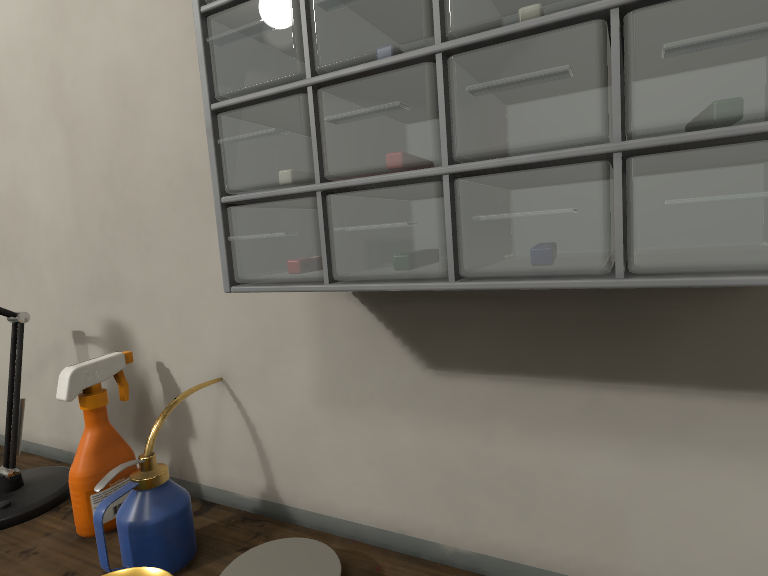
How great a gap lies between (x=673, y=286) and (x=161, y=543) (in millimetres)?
554

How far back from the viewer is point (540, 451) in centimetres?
46.0

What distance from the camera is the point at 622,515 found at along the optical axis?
433 mm

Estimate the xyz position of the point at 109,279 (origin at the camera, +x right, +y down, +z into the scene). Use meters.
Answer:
(-0.417, -0.013, 0.730)

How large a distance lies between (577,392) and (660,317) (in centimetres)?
9.6

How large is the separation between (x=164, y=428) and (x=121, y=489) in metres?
0.200

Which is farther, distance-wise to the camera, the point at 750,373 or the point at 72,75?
the point at 72,75

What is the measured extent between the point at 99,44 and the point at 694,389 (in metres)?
0.825

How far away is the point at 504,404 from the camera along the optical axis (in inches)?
18.50

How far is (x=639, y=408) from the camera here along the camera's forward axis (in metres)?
0.415

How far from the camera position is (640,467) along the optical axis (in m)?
0.421

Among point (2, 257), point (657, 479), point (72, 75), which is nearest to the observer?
point (657, 479)

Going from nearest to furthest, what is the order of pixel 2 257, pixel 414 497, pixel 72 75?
pixel 414 497 < pixel 72 75 < pixel 2 257

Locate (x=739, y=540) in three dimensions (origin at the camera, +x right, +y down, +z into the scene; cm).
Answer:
(29.1, 20.7, 39.3)

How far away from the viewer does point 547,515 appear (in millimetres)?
465

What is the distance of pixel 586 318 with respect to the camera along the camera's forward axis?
0.425 meters

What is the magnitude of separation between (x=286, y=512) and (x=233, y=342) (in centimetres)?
23.1

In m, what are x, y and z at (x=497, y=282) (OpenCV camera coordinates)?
(0.069, -0.003, 0.294)

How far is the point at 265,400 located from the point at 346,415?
122 mm

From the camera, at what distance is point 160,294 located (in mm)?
681

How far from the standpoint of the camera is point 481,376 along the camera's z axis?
1.565 feet

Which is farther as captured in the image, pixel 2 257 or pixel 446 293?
pixel 2 257
